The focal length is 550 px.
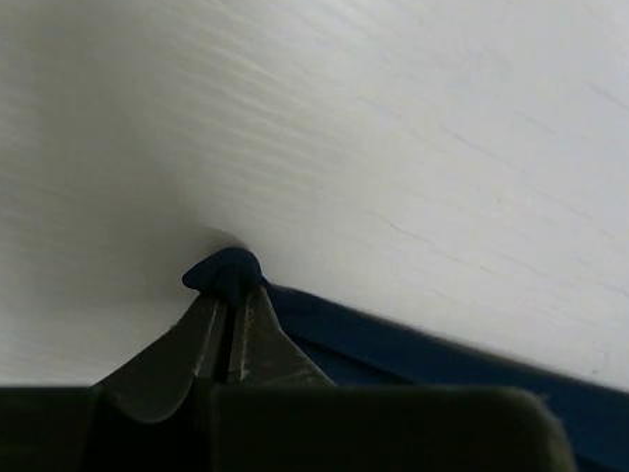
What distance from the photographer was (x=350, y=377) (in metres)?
0.173

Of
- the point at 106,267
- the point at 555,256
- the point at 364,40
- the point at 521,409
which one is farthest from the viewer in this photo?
the point at 555,256

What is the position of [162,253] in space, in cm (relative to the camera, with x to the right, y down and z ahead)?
(-4.0, 0.5, 14.0)

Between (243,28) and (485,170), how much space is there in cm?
7.2

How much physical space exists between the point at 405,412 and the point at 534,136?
0.122 meters

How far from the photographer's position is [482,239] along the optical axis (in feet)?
0.525

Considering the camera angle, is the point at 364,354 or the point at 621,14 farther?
the point at 364,354

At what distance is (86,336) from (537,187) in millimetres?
130

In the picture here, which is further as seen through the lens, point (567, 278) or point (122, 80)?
point (567, 278)

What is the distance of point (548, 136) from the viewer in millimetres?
142

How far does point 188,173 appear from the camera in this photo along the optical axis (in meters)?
0.127

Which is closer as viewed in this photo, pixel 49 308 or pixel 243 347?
pixel 243 347

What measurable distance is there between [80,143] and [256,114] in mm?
39

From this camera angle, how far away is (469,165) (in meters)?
0.143

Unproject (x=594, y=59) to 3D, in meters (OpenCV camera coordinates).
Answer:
(0.063, -0.040, 0.131)

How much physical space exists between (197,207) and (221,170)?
0.012m

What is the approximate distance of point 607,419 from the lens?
0.231m

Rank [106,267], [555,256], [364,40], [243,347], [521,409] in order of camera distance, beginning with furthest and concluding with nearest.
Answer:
[555,256]
[106,267]
[364,40]
[243,347]
[521,409]

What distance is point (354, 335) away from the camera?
0.170 meters

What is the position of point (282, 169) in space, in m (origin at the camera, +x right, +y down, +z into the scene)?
(-0.008, -0.016, 0.131)

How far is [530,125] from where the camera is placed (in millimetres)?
139

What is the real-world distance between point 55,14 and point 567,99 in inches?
4.52

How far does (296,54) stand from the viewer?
115 millimetres
